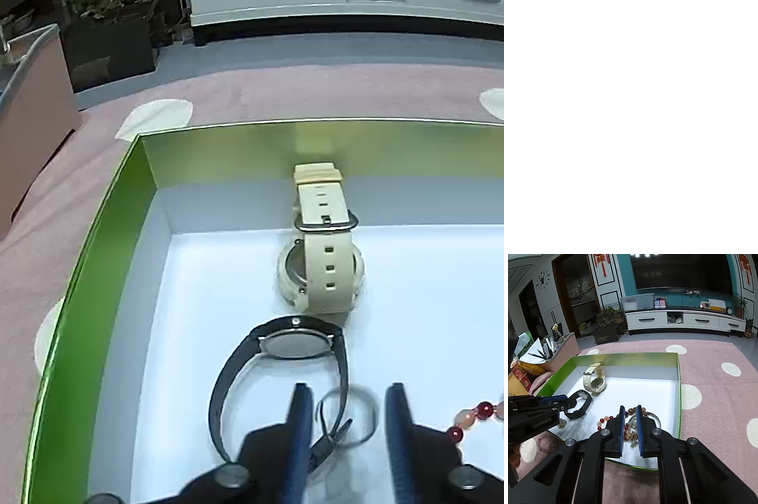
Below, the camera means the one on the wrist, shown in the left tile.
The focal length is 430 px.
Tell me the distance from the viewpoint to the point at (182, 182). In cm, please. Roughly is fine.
23 centimetres
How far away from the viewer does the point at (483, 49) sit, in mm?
1450 millimetres
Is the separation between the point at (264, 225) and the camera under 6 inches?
no
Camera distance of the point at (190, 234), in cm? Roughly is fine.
25 centimetres
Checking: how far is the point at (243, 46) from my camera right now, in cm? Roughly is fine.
156 centimetres
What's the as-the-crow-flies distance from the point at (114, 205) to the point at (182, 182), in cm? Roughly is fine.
5 centimetres
